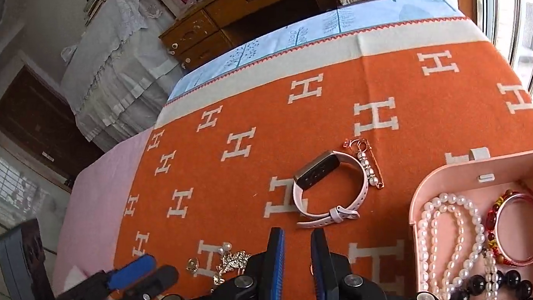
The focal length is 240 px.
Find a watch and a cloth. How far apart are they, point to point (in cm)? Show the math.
Watch: pixel (331, 159), depth ≈ 20.6 cm
Cloth: pixel (427, 90), depth ≈ 21.2 cm
Gap in the image plane ≈ 13.4 cm
Depth gap = 21.2 − 20.6 = 0.6 cm
Distance = √(gap in the image plane² + depth gap²) = √(13.4² + 0.6²) = 13.4 cm
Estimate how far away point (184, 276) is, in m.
0.24
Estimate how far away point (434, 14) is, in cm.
26.2
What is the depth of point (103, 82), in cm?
114.6
